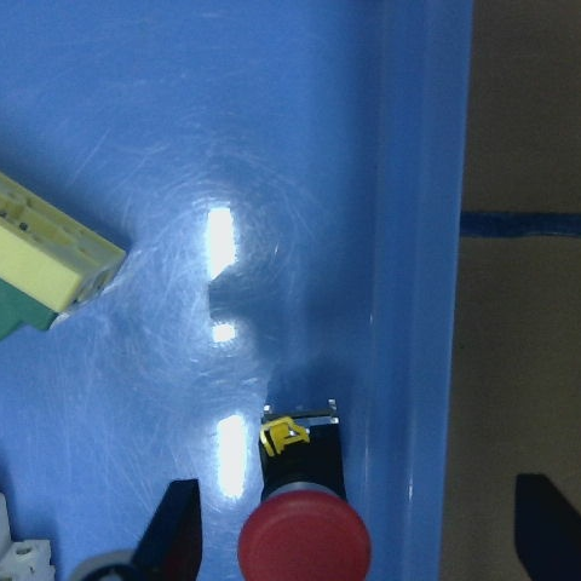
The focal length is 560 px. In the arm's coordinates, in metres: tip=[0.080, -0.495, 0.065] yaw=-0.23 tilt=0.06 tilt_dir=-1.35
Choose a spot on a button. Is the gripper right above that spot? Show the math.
Button: at (304, 539)
Going straight down, the gripper lands at: (343, 435)
Offset right in the image ≈ -0.014 m
Offset up in the image ≈ -0.010 m
Image right, in the arm's axes = (cos(yaw), sin(yaw)) = (cos(-0.23), sin(-0.23)) = (0.974, -0.228)
Image up, in the arm's axes = (-sin(yaw), cos(yaw)) = (0.228, 0.974)
Move = offset right × image right + offset up × image up = -0.014 × (0.974, -0.228) + (-0.010) × (0.228, 0.974) = (-0.016, -0.007) m
Target = tip + move = (0.080, -0.495) + (-0.016, -0.007) = (0.064, -0.502) m
Distance to move = √((-0.016)² + (-0.007)²) = 0.017 m
Lined up (within 0.02 m)? 0.017 < 0.02, so yes
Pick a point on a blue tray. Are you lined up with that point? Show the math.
Blue tray: at (285, 120)
Going straight down, the gripper lands at: (343, 435)
Offset right in the image ≈ -0.018 m
Offset up in the image ≈ 0.112 m
Image right, in the arm's axes = (cos(yaw), sin(yaw)) = (cos(-0.23), sin(-0.23)) = (0.974, -0.228)
Image up, in the arm's axes = (-sin(yaw), cos(yaw)) = (0.228, 0.974)
Move = offset right × image right + offset up × image up = -0.018 × (0.974, -0.228) + 0.112 × (0.228, 0.974) = (0.008, 0.113) m
Target = tip + move = (0.080, -0.495) + (0.008, 0.113) = (0.088, -0.382) m
Distance to move = √(0.008² + 0.113²) = 0.113 m
Lined up (within 0.02 m)? 0.113 ≥ 0.02, so no
